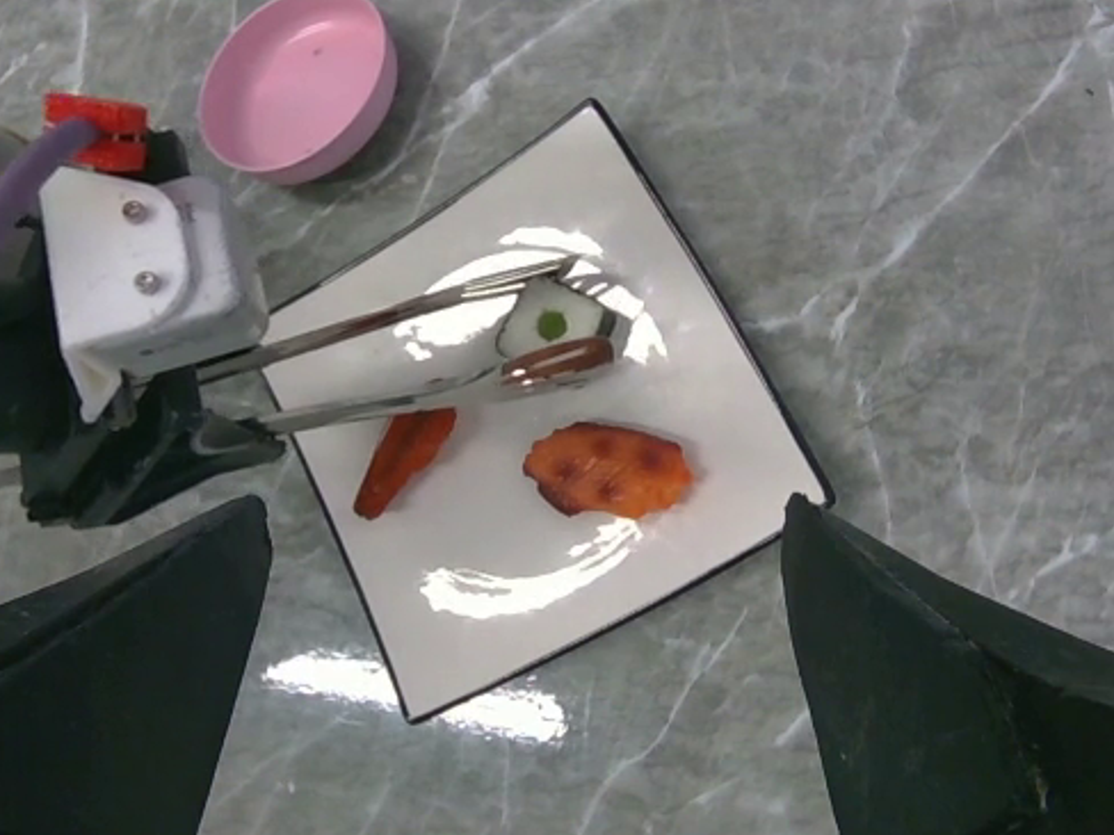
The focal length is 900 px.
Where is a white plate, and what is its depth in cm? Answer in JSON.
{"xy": [475, 578], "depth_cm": 41.3}
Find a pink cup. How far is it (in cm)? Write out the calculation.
Pixel: (297, 87)
Edge pixels: (224, 162), (376, 10)
Apparent span = sqrt((376 - 224)**2 + (162 - 10)**2) = 215 px
Physical span ~ 11.1 cm
Depth = focal length * physical span / apparent span = 900 * 11.1 / 215 = 46.5 cm
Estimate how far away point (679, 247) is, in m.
0.403
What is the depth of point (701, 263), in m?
0.401
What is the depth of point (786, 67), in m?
0.415
